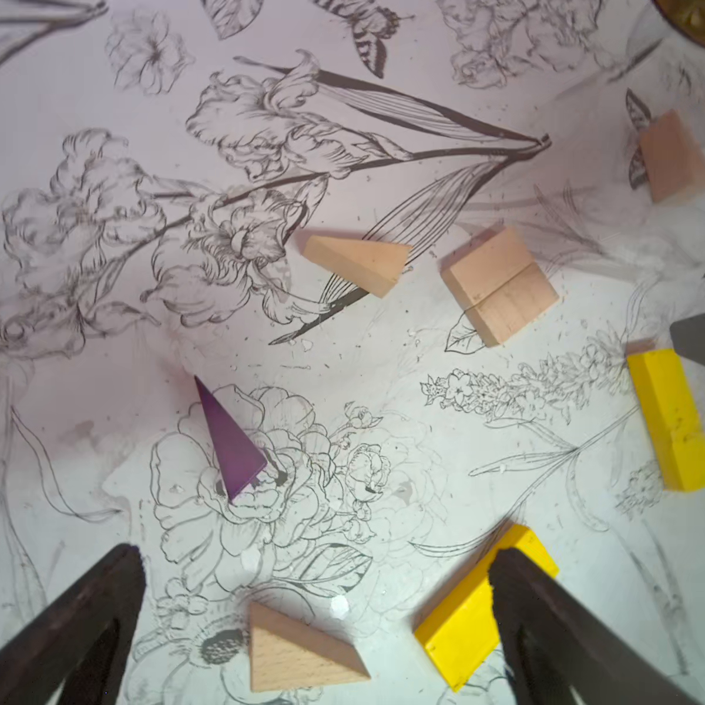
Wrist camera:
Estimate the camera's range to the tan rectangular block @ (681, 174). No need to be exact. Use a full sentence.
Along the camera's viewing axis, the tan rectangular block @ (681, 174) is 31 cm out.
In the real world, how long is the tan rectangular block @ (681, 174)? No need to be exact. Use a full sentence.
Tip to tip, the tan rectangular block @ (681, 174) measures about 6 cm.
